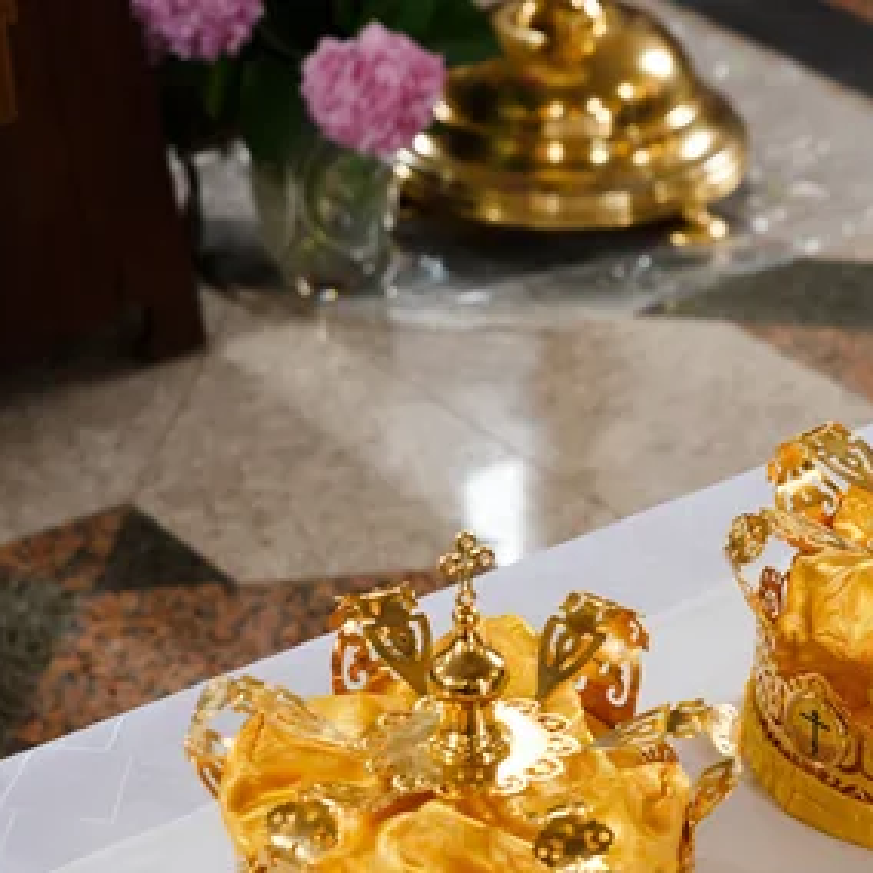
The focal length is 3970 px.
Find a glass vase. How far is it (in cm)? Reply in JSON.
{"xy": [327, 219], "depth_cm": 325.0}
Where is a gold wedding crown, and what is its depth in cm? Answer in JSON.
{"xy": [465, 843], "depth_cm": 169.0}
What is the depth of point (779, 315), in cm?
332.4
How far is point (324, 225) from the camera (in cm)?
325.6
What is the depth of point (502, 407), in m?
3.13
